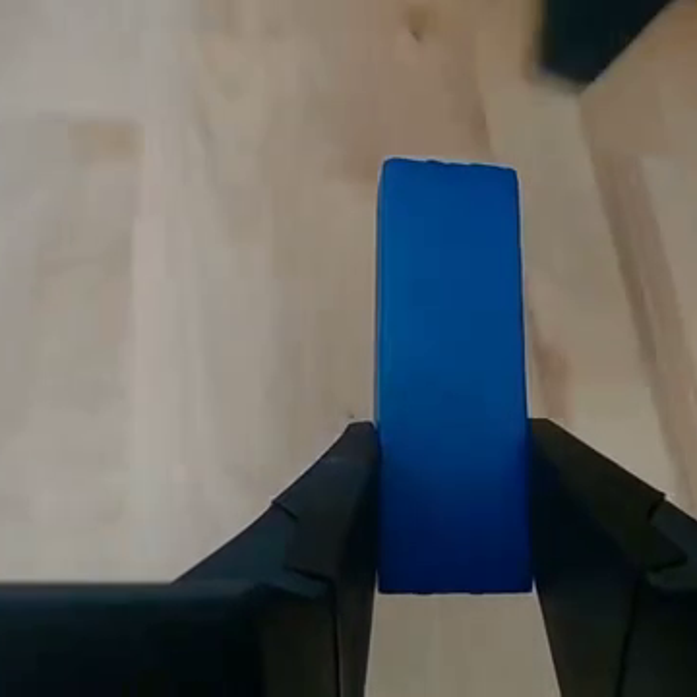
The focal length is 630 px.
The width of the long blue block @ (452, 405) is 23 millimeters.
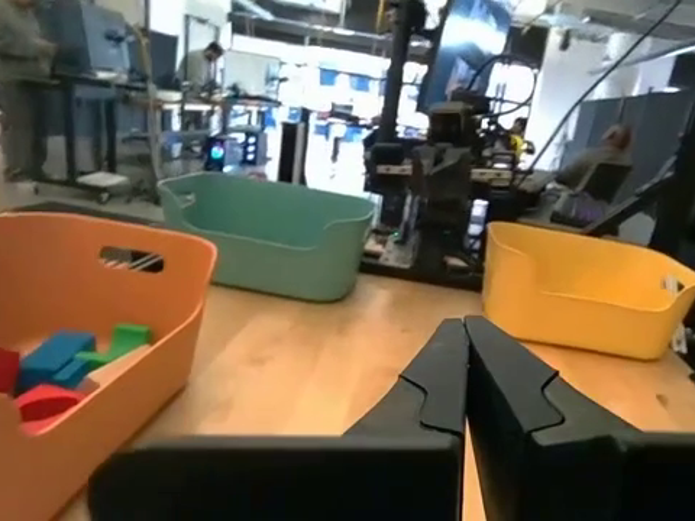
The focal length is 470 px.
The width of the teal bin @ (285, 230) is 250 millimeters.
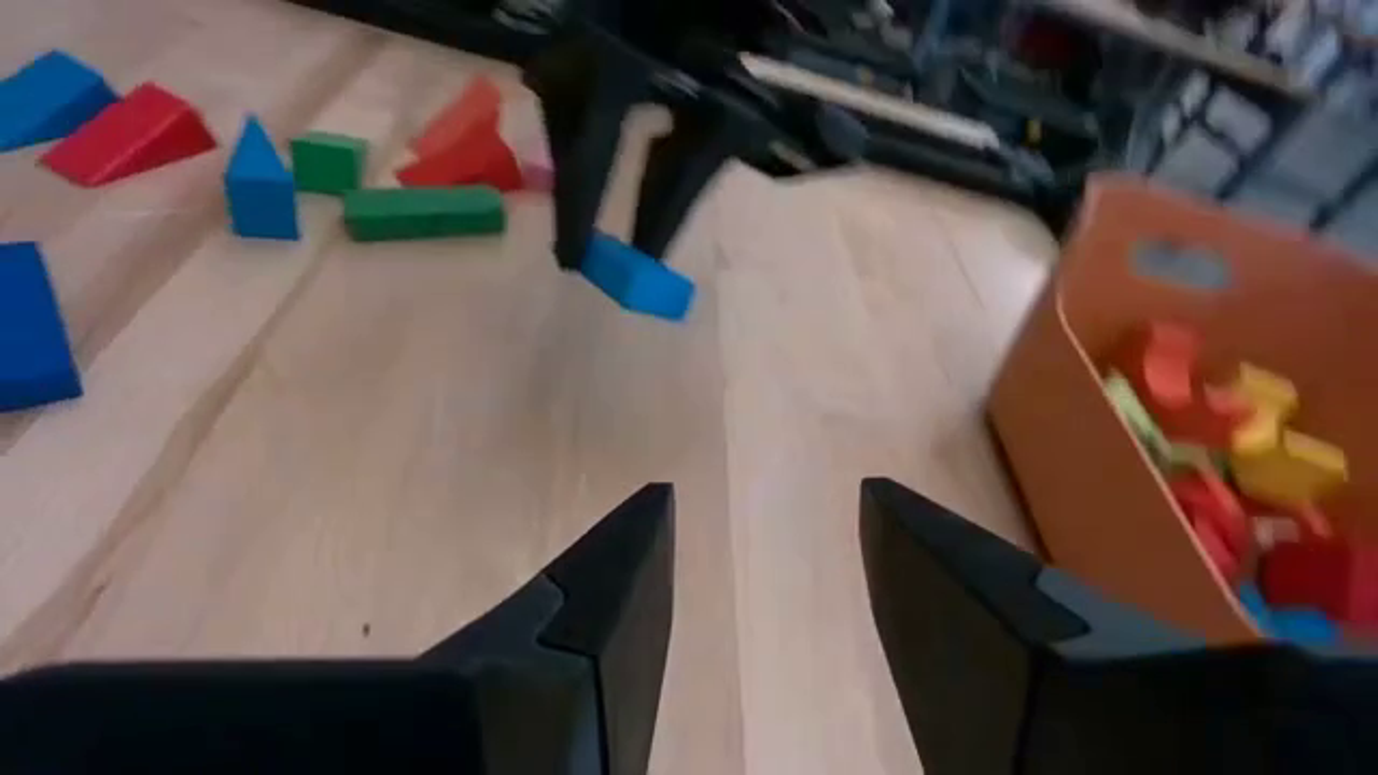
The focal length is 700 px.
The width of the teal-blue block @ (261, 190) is 26 millimeters.
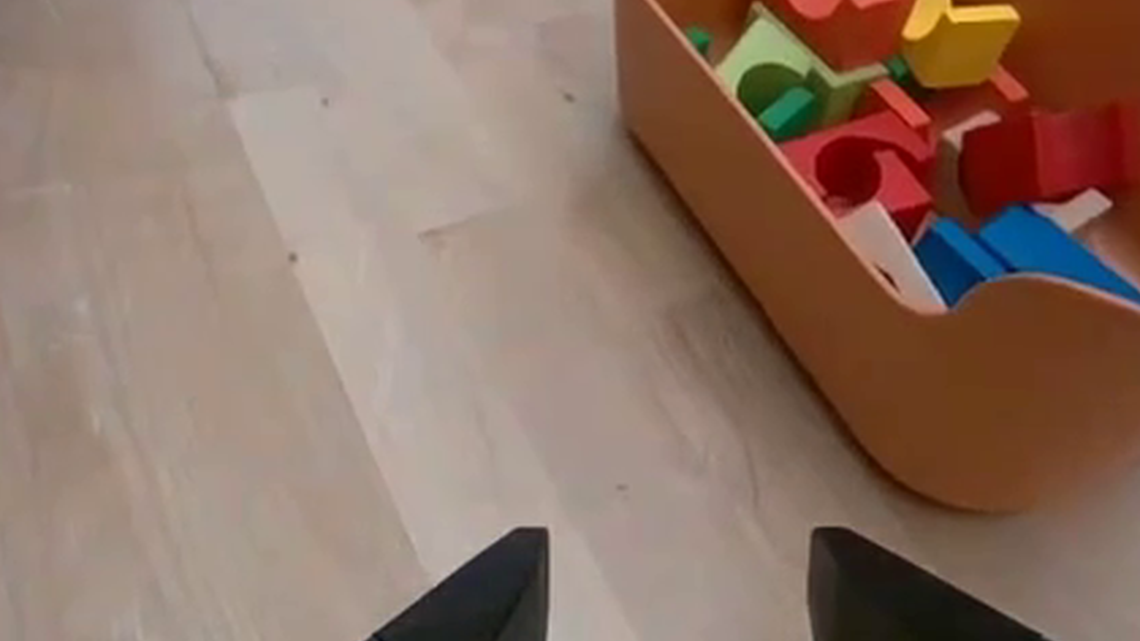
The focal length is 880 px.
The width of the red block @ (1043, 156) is 31 millimeters.
